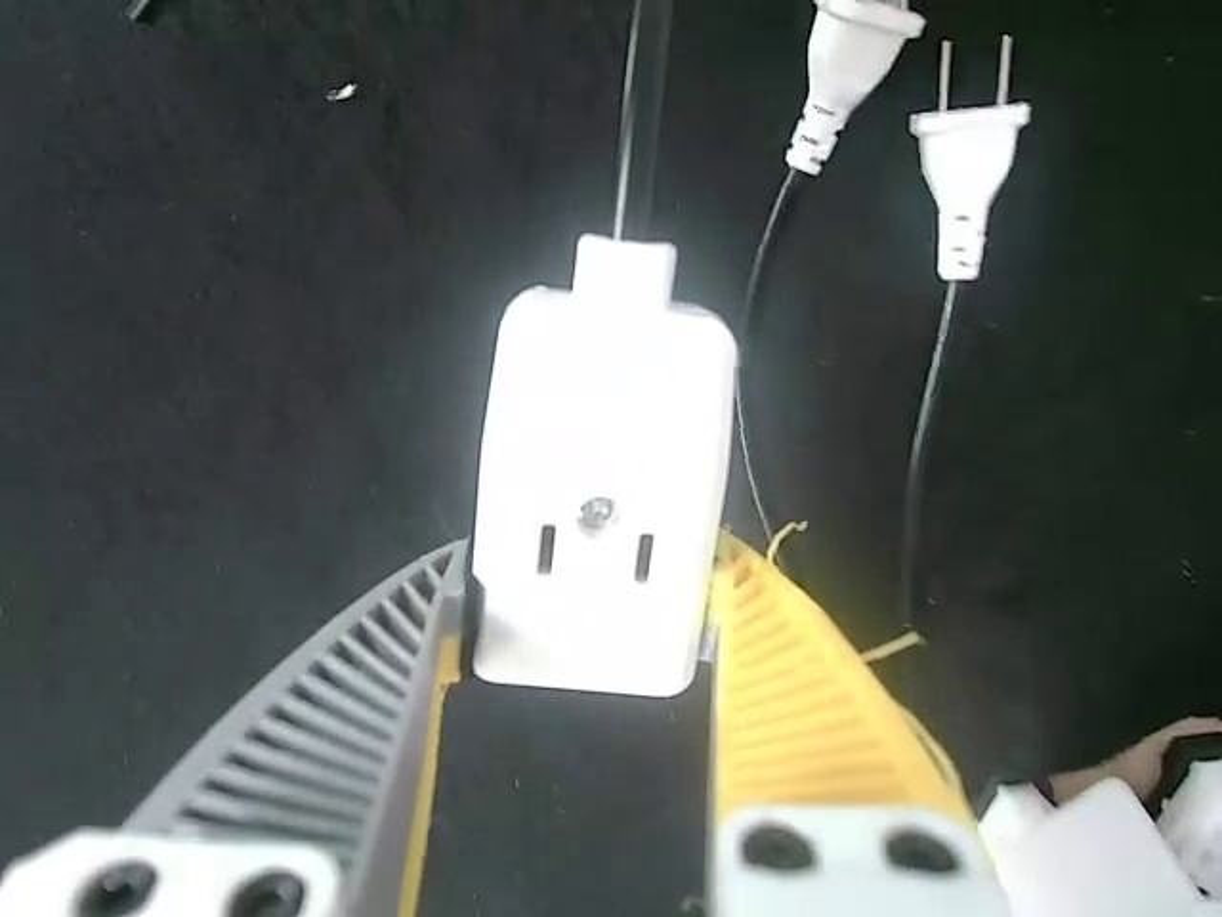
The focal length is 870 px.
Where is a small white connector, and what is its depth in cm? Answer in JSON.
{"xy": [969, 144], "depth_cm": 19.9}
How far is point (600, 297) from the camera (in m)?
0.113
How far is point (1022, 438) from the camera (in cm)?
22.4
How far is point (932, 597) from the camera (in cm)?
24.1
